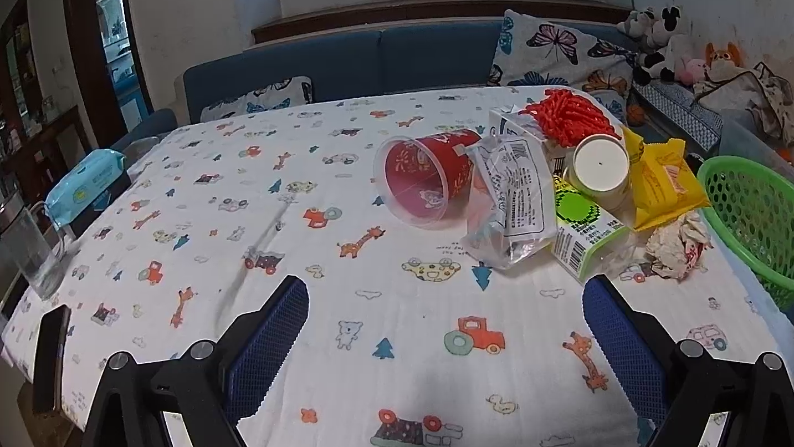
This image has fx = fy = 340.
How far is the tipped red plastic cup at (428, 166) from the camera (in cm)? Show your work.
Physical size ≈ 8.7 cm
Edge pixels: (424, 136), (437, 222)
Size in the image = √((437 − 424)² + (222 − 136)²) = 87 px
Distance = focal length × physical size / size in the image = 340 × 8.7 / 87 = 34.0 cm
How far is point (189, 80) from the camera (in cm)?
131.4
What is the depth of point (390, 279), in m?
0.286
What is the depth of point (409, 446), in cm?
16.5
